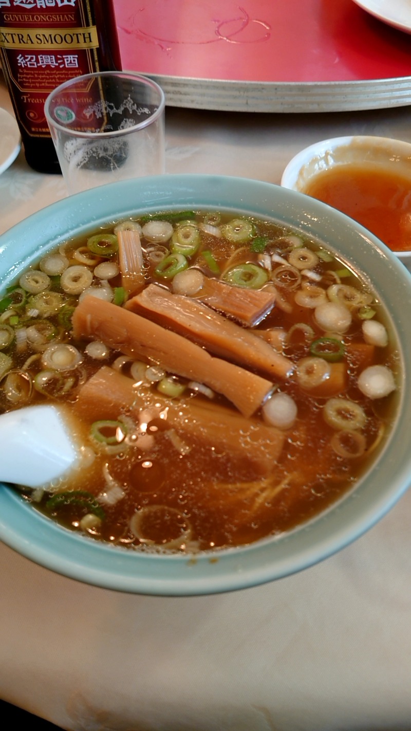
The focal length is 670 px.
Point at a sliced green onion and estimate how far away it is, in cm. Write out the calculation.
Pixel: (76, 501)
Opposite edges: (48, 500), (100, 506)
Span in the image = sqrt((100 - 48)^2 + (506 - 500)^2) = 52 px
Physical span ≈ 2.0 cm
Distance = focal length * physical span / span in the image = 670 * 2.0 / 52 = 25.8 cm
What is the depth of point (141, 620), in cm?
25.9
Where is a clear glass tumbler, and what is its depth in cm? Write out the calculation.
Pixel: (107, 128)
Opposite edges: (56, 147), (164, 106)
Span in the image = sqrt((164 - 56)^2 + (147 - 106)^2) = 116 px
Physical span ≈ 6.7 cm
Distance = focal length * physical span / span in the image = 670 * 6.7 / 116 = 38.7 cm
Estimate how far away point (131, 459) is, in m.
0.265
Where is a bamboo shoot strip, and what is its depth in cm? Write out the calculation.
Pixel: (182, 418)
Opposite edges: (81, 387), (281, 449)
Span in the image = sqrt((281 - 81)^2 + (449 - 387)^2) = 209 px
Physical span ≈ 8.5 cm
Distance = focal length * physical span / span in the image = 670 * 8.5 / 209 = 27.2 cm
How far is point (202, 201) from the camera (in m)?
0.343
